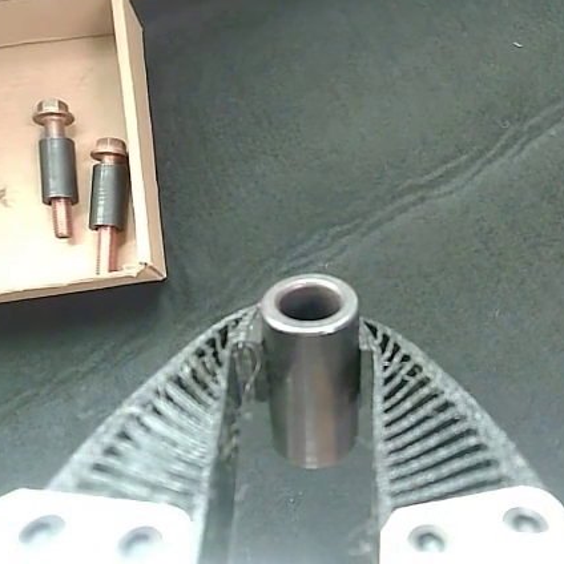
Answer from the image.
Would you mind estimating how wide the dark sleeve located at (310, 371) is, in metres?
Approx. 0.019 m
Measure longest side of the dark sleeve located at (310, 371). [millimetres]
Approx. 41 mm
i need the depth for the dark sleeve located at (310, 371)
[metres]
Approx. 0.116 m
